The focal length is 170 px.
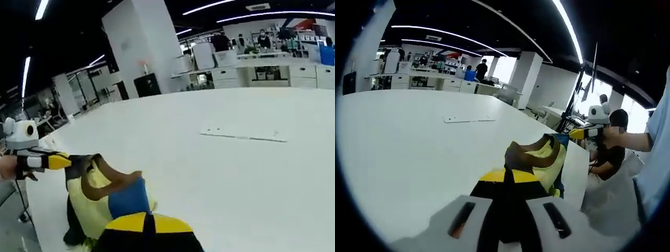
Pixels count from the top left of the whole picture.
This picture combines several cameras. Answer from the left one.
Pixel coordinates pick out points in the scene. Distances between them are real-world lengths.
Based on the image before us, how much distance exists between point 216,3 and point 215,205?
17.345 ft

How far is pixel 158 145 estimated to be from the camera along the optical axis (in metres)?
0.56

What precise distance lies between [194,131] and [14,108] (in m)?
6.34

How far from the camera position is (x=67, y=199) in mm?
362

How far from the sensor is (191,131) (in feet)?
1.93

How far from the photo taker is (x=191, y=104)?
90.5cm

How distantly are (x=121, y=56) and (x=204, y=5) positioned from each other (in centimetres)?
313.2

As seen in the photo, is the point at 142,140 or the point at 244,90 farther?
the point at 244,90

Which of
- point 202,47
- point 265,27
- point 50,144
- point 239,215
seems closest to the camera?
point 239,215

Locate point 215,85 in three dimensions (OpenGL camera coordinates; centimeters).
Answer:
(72.0, 59.5, -232.8)

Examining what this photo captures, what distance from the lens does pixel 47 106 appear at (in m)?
4.64

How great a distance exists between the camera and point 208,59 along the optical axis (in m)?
2.30

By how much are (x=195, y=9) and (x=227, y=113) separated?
4.96 m

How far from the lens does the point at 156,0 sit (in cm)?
278.1

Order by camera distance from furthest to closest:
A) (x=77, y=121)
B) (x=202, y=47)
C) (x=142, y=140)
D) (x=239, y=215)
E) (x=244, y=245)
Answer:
(x=202, y=47) → (x=77, y=121) → (x=142, y=140) → (x=239, y=215) → (x=244, y=245)

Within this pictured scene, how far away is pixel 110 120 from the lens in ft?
3.53

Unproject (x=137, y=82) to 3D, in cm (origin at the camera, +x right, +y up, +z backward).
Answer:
(-50.3, 77.1, -281.3)

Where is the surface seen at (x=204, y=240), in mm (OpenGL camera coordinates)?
(65, -177, -212)

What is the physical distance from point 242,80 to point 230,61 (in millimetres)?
366

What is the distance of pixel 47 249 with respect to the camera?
207 mm

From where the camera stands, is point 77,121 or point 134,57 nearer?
point 77,121

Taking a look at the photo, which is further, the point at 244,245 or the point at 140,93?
the point at 140,93

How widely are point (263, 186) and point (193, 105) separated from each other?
65.0 cm
